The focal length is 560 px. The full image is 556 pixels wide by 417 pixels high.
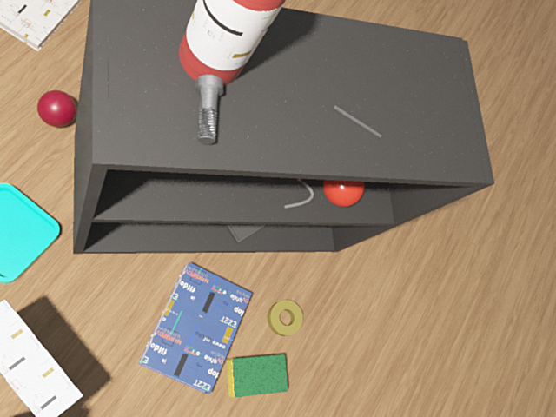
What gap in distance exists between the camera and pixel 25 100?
1032 mm

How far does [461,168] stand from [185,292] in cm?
52.8

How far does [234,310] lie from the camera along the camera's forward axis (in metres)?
1.03

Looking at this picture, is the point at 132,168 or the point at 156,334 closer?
the point at 132,168

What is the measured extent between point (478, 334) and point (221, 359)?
2.022 ft

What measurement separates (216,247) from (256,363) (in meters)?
0.23

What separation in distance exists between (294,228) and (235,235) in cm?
13.0

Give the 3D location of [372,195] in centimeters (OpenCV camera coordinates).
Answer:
(16.3, -2.3, 96.7)

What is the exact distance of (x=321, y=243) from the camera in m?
1.16

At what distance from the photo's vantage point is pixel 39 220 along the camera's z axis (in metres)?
0.98

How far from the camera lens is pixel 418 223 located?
1.29 meters

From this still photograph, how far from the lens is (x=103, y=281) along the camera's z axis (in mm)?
996

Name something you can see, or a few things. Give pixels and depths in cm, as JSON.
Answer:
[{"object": "bolt", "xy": [208, 106], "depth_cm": 61.3}, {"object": "sponge", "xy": [256, 375], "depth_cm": 101.2}, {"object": "ball", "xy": [56, 109], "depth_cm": 98.5}]

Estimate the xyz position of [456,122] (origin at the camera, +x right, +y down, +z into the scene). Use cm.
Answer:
(24.8, -11.9, 77.8)

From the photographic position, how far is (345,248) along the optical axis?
3.932 feet

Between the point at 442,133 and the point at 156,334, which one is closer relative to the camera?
the point at 442,133

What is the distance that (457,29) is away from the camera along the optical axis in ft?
4.97

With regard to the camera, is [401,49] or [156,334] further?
[156,334]
